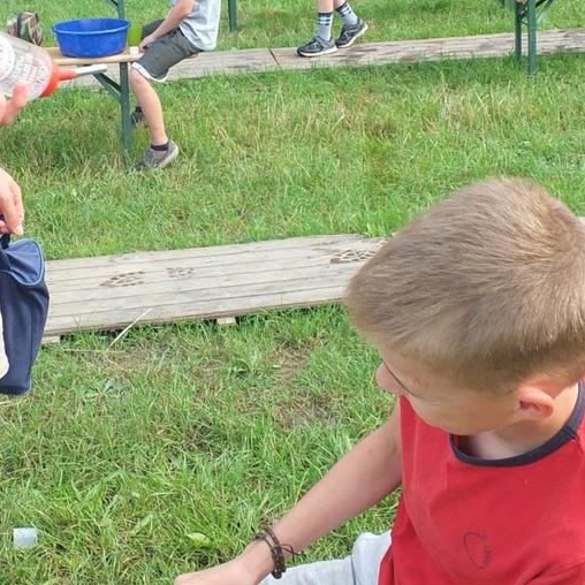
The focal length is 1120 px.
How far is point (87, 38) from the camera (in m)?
5.188
